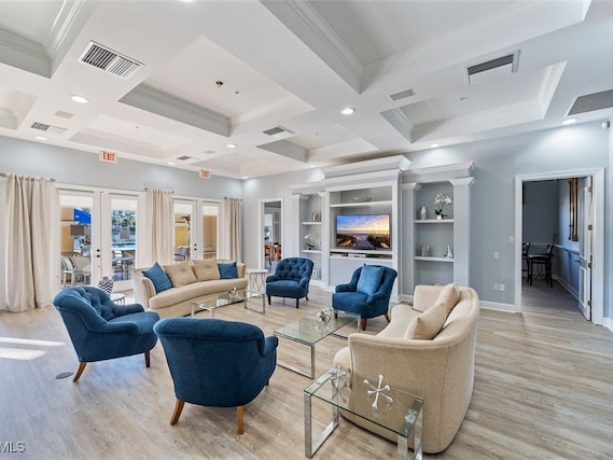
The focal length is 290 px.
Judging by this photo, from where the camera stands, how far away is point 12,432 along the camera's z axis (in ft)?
6.56

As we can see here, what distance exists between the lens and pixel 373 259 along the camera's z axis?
6.01 metres

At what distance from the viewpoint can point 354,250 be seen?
249 inches

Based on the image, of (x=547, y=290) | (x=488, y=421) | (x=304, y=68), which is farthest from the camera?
(x=547, y=290)

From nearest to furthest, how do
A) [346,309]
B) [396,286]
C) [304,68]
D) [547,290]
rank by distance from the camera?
[304,68] → [346,309] → [396,286] → [547,290]

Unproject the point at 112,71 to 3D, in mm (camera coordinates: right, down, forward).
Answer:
(-1950, -1589, 2821)

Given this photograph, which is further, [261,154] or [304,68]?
[261,154]

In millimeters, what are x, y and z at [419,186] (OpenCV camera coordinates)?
(2252, -866, 5899)

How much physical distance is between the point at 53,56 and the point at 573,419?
568 cm

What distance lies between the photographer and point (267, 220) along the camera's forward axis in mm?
11242

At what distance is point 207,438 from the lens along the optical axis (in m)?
2.00

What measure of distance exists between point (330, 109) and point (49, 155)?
5.42 m

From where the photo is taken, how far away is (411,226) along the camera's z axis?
5801 millimetres

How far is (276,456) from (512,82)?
479 cm

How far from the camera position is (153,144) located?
6.20 metres

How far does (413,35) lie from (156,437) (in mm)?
3990

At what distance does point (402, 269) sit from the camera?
5.87 meters

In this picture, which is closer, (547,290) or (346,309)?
(346,309)

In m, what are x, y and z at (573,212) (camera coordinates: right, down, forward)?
(5.86, -0.38, 6.62)

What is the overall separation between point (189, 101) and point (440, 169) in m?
4.40

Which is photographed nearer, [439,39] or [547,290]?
[439,39]

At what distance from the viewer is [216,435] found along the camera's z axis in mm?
2034

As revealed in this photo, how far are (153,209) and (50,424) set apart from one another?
535 centimetres
